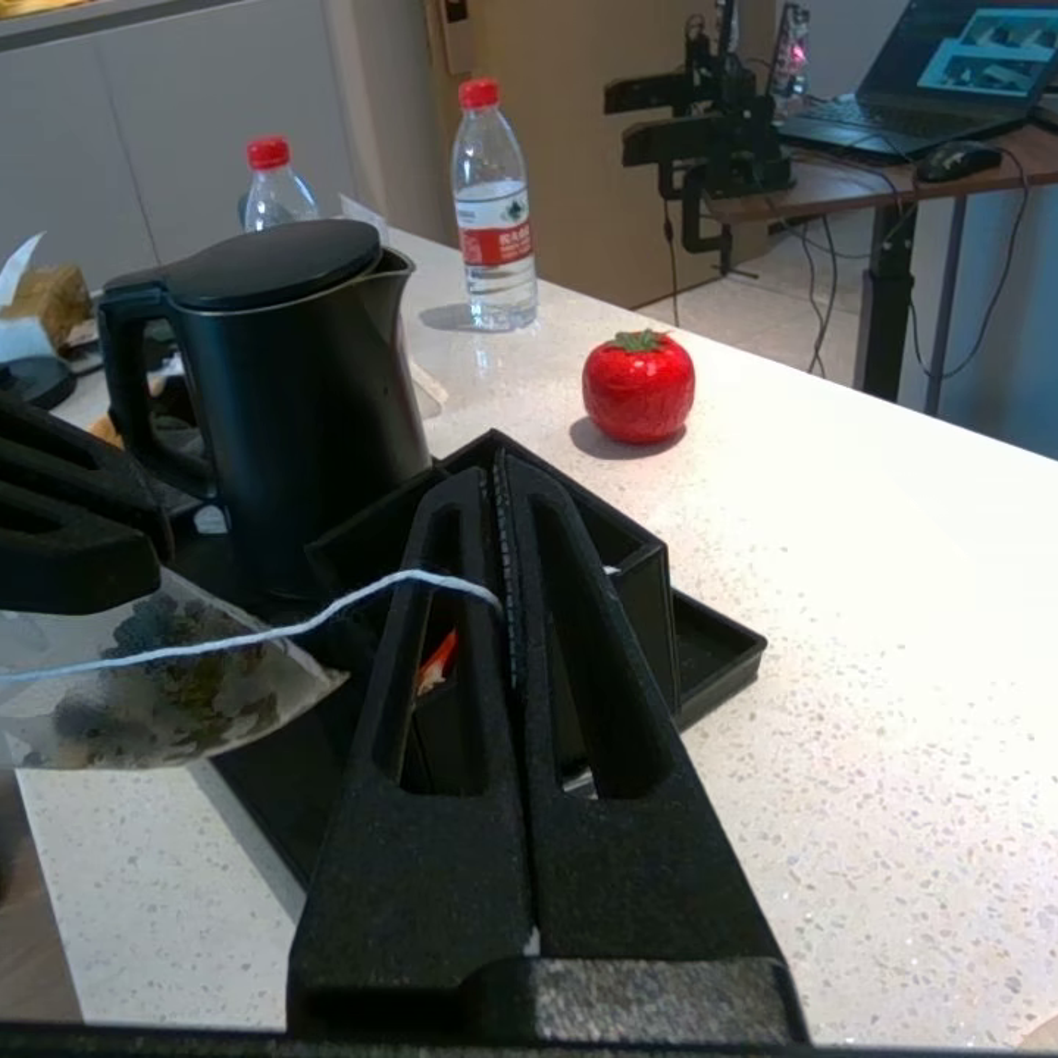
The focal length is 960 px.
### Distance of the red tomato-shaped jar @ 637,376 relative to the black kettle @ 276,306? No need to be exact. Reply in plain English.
In the real scene, the black kettle @ 276,306 and the red tomato-shaped jar @ 637,376 are separated by 26 centimetres, point to point.

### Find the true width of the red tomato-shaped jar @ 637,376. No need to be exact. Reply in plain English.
To grasp the red tomato-shaped jar @ 637,376, the gripper must open about 7 centimetres.

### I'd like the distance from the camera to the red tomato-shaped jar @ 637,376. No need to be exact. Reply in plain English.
Looking through the camera, the red tomato-shaped jar @ 637,376 is about 63 centimetres away.

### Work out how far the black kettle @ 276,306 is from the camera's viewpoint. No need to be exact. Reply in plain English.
Looking through the camera, the black kettle @ 276,306 is about 47 centimetres away.

